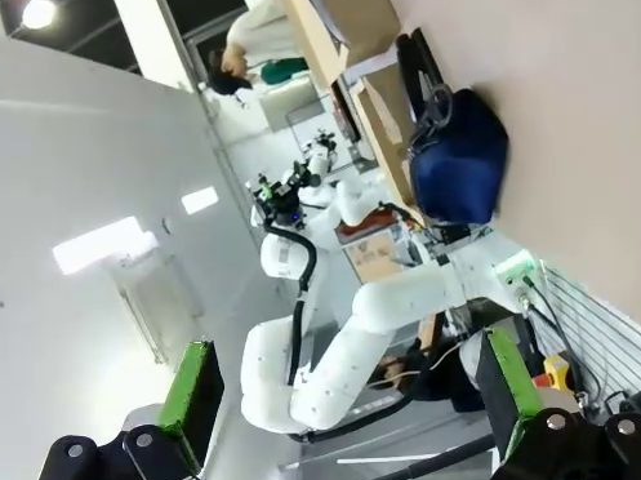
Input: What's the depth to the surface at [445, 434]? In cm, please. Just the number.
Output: 368.0
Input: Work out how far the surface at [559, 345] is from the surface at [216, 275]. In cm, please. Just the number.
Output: 372.1
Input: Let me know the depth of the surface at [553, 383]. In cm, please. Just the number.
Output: 87.3
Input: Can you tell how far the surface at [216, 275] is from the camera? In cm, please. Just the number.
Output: 431.8
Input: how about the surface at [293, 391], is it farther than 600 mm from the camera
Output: yes
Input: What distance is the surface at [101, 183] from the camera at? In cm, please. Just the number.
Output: 303.7
